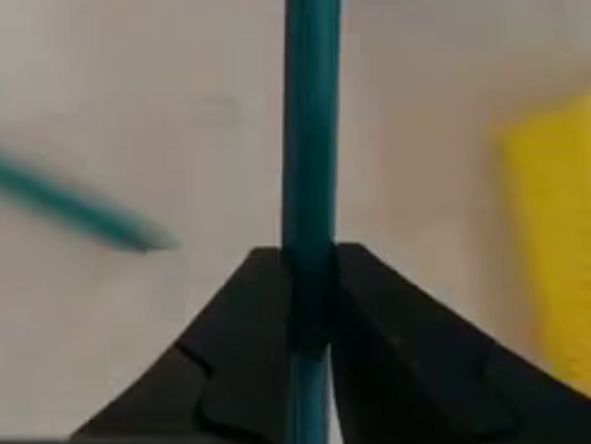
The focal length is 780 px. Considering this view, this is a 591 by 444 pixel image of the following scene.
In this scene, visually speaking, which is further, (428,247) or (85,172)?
(428,247)

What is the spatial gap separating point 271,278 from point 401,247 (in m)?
0.193

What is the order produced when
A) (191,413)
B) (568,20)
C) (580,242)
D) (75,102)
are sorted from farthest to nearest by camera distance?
(568,20)
(580,242)
(75,102)
(191,413)

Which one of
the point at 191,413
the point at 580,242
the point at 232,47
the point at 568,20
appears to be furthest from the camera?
the point at 568,20

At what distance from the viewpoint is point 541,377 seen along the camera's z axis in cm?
7.2

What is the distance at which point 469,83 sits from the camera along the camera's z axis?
0.953 feet

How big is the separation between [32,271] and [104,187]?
31 millimetres

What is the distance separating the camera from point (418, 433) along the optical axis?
0.234 feet

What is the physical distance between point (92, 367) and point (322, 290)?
0.152 metres

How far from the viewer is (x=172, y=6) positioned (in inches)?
8.97

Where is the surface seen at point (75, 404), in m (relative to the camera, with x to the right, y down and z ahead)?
(-0.065, 0.053, 0.230)

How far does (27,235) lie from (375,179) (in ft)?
0.392

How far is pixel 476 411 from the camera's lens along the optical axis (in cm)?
6.5

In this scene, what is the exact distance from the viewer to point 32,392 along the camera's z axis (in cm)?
22.2

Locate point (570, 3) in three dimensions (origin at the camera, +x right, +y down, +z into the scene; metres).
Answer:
(0.108, -0.087, 0.312)

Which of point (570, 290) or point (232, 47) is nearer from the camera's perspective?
point (232, 47)

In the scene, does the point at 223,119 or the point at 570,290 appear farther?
the point at 570,290

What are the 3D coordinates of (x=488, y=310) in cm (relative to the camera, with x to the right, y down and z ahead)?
(7.2, 3.3, 30.9)

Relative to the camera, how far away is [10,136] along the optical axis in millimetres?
209

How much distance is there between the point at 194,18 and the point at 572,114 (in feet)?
0.428

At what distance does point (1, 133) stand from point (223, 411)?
167 millimetres

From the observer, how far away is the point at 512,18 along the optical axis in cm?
29.8

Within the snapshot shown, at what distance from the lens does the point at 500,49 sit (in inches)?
11.69
